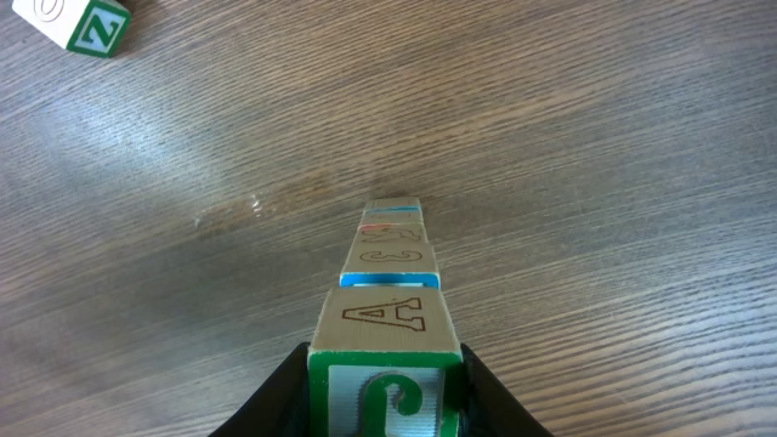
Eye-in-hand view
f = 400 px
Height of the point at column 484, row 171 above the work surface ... 0.0 centimeters.
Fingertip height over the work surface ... 14.5 centimeters.
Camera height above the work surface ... 22.9 centimeters.
